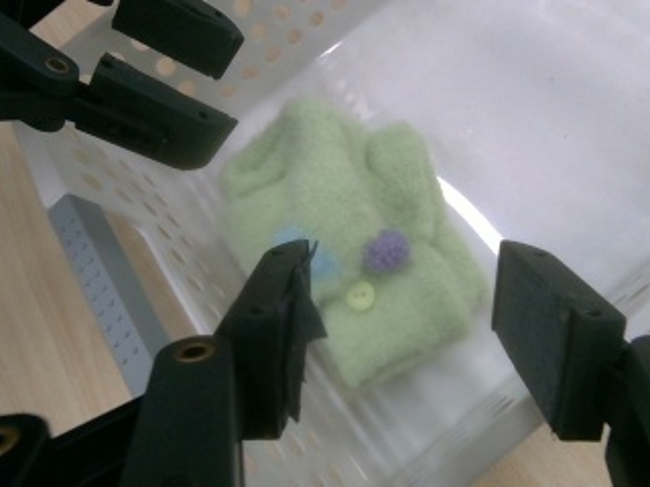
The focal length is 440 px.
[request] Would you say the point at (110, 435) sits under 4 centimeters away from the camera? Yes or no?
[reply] No.
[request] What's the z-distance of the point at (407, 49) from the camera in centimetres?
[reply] Maybe 23.3 centimeters.
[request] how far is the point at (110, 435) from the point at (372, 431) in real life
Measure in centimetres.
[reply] Somewhere around 13.5 centimeters.
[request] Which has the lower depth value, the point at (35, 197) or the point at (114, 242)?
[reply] That would be the point at (114, 242).
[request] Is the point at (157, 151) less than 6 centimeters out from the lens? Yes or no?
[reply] No.
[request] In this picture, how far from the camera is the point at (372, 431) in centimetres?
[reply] I'd estimate 17.9 centimeters.
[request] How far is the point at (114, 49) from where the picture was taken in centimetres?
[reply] The depth is 19.3 centimeters.
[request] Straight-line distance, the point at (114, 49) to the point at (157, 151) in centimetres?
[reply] approx 8.3 centimeters
